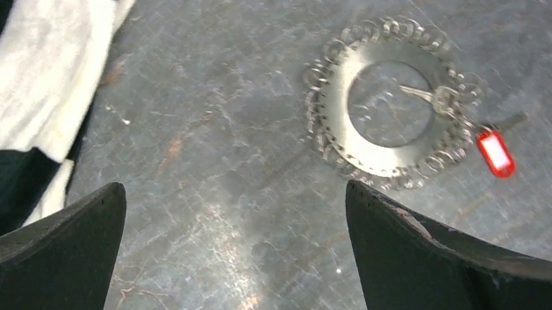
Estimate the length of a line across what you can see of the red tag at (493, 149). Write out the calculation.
Actual span ≈ 5.0 cm
Edges: (484, 131), (508, 178)
Span in the image = √((508 − 484)² + (178 − 131)²) = 53 px
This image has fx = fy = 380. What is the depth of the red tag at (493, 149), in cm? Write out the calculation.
Distance from the camera = focal length × actual span / span in the image = 380 × 5.0 / 53 = 35.8 cm
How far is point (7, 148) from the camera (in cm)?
31.3
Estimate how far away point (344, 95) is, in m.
0.37
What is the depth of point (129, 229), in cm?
37.8
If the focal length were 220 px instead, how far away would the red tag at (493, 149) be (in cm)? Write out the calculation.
Distance from the camera = focal length × actual span / span in the image = 220 × 5.0 / 53 = 20.8 cm
